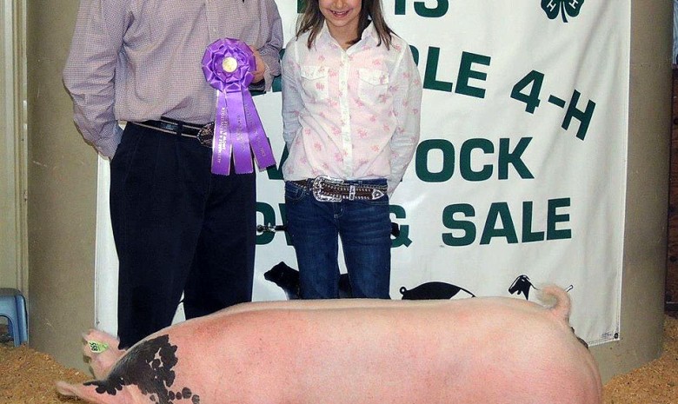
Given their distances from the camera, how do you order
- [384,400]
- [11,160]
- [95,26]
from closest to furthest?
[384,400]
[95,26]
[11,160]

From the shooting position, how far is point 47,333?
355 centimetres

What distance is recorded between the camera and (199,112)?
2.42m

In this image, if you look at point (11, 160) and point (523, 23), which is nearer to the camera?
point (523, 23)

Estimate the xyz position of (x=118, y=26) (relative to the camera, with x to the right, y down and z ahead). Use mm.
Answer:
(-644, -513, 2324)

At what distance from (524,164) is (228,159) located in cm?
145

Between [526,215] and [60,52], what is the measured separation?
2.05 metres

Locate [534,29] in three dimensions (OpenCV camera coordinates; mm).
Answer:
(799, -705, 3258)

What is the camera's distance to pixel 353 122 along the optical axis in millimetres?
2627

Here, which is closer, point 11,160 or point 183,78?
point 183,78

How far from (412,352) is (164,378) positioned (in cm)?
51

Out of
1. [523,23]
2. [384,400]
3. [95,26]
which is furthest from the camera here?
[523,23]

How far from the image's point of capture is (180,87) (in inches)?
93.2

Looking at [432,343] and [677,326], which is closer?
[432,343]

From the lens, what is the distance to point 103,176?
3.22m

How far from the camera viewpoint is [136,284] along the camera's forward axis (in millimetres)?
2324

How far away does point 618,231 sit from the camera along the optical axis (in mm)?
3531

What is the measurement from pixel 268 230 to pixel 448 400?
1.70 metres

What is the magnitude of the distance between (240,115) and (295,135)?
1.18 feet

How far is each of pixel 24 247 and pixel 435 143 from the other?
7.60 feet

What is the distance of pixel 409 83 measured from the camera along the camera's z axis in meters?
2.70

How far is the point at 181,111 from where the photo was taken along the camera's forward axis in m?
2.39

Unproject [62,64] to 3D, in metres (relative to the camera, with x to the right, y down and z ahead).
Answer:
(-1.15, -0.57, 3.30)
